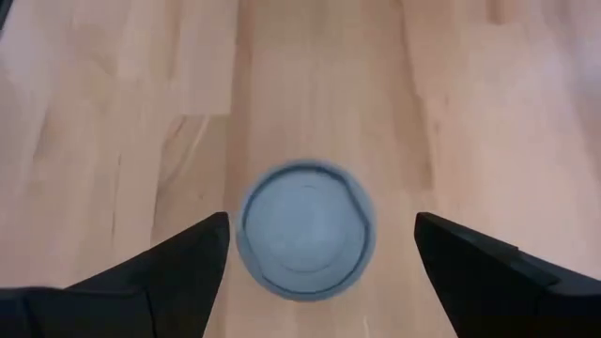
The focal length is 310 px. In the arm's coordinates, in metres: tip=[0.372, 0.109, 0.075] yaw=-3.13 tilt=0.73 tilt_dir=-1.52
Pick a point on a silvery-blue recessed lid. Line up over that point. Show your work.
Silvery-blue recessed lid: at (305, 236)
Spot straight below the gripper: (323, 237)
Gap right in the picture ≈ -0.008 m
Gap up in the picture ≈ 0.000 m
Picture right, in the arm's axes = (cos(yaw), sin(yaw)) = (cos(-3.13), sin(-3.13)) = (-1.000, -0.012)
Picture up, in the arm's axes = (-sin(yaw), cos(yaw)) = (0.012, -1.000)
Move = gap right × picture right + gap up × picture up = -0.008 × (-1.000, -0.012) + 0.000 × (0.012, -1.000) = (0.008, 0.000) m
Goal = tip + move = (0.372, 0.109) + (0.008, 0.000) = (0.380, 0.109) m
Distance to move = √(0.008² + 0.000²) = 0.008 m
Lined up already (within 0.02 m)? 0.008 < 0.02, so yes
